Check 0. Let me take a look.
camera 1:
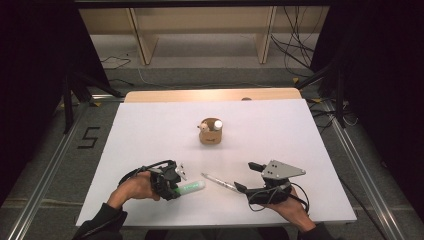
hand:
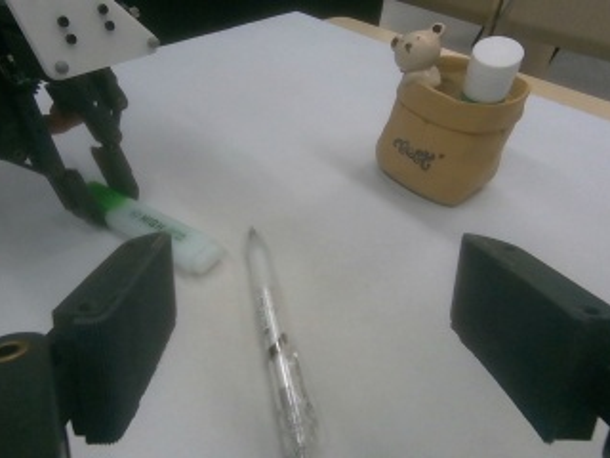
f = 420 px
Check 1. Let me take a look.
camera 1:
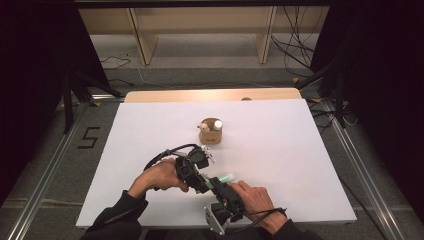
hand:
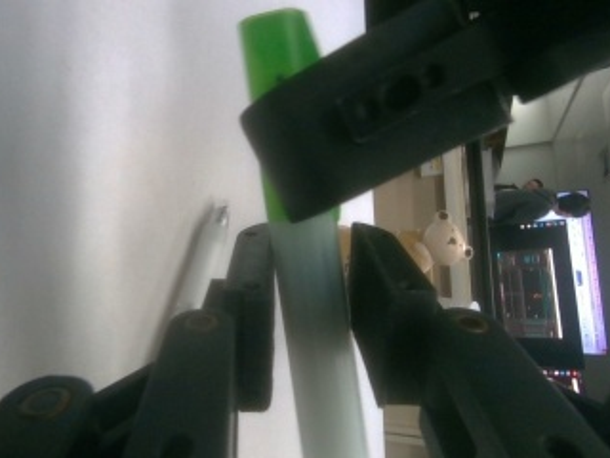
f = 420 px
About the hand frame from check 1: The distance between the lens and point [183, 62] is 176 millimeters.
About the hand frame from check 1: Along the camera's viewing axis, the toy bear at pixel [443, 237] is 263 millimeters out.
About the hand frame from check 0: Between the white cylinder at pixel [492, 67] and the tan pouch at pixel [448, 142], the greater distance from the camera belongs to the tan pouch.
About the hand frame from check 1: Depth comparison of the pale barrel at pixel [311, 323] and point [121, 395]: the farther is the pale barrel at pixel [311, 323].
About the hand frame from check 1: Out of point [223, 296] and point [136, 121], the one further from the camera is point [136, 121].
